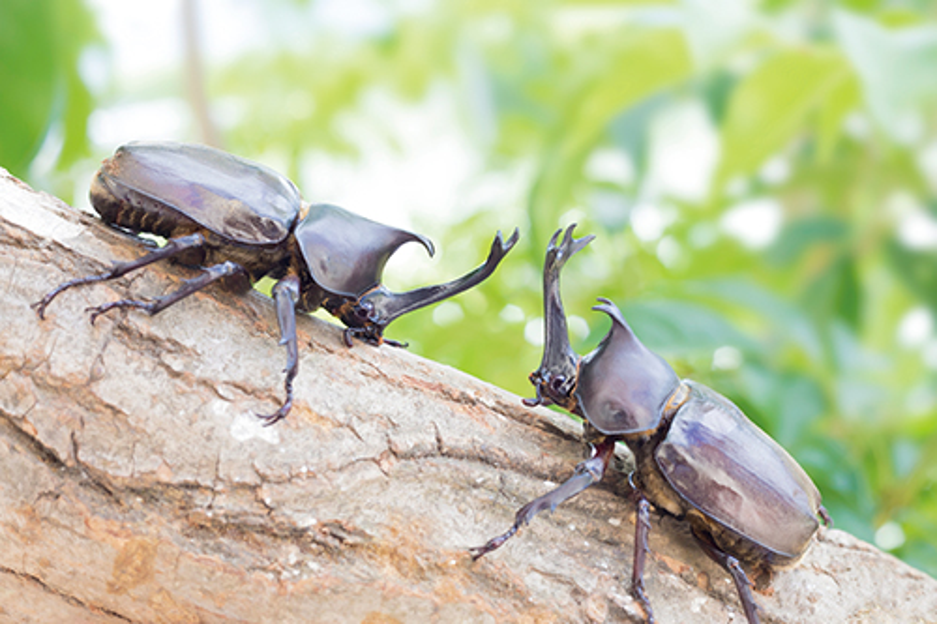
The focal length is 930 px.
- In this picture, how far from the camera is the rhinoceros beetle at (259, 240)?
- around 5 inches
